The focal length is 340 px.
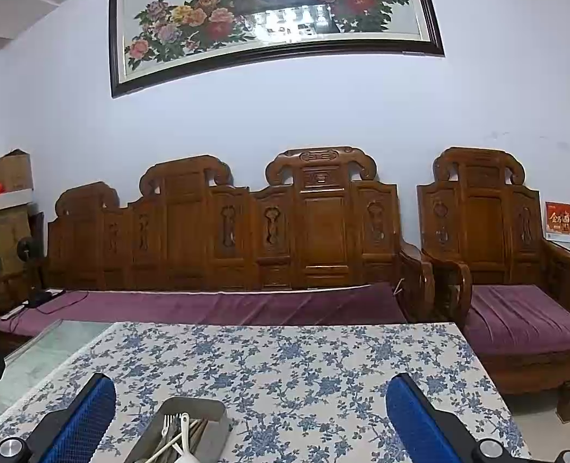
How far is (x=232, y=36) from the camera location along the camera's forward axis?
1541 mm

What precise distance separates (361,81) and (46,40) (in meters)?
2.155

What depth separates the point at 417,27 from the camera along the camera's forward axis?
4.548 ft

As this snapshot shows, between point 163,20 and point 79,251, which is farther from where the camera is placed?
point 79,251

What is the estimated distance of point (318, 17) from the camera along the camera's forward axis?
1.459m

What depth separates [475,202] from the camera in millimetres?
1440

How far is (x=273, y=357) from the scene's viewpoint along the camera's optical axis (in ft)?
2.488

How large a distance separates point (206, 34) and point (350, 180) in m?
1.089

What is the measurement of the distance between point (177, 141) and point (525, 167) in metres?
1.840

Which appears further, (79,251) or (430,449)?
(79,251)

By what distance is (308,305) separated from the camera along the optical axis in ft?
4.341

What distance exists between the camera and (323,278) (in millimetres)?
1539

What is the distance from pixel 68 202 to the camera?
5.955ft

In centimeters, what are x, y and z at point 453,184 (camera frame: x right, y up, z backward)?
(81.4, 24.9, -146.6)

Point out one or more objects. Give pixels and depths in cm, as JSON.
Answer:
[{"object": "blue-flowered tablecloth", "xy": [307, 380], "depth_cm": 66.1}, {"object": "fork", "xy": [169, 426], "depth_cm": 48.8}]

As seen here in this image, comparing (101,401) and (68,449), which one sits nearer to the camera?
(68,449)

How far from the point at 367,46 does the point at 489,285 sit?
4.203ft

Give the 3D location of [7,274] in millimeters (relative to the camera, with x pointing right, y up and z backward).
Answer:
(-1670, -189, -1505)
